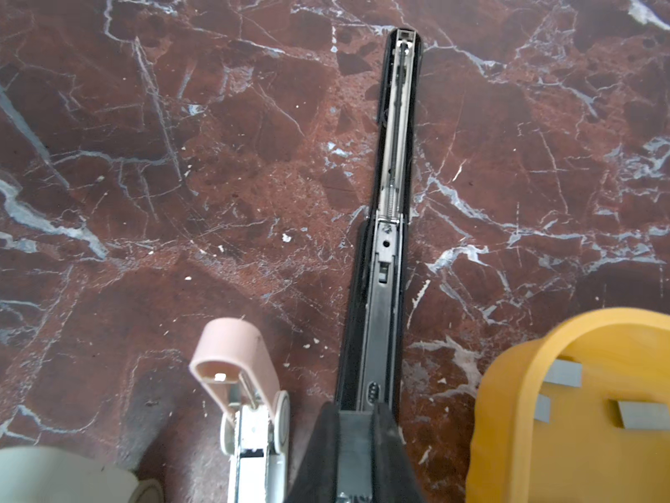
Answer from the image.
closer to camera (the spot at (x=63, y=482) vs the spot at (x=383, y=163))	The spot at (x=63, y=482).
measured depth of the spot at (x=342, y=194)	197 millimetres.
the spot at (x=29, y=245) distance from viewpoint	195 millimetres.
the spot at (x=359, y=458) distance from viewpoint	77 millimetres.
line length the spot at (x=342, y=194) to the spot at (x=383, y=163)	37 millimetres.
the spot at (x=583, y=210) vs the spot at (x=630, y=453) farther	The spot at (x=583, y=210).
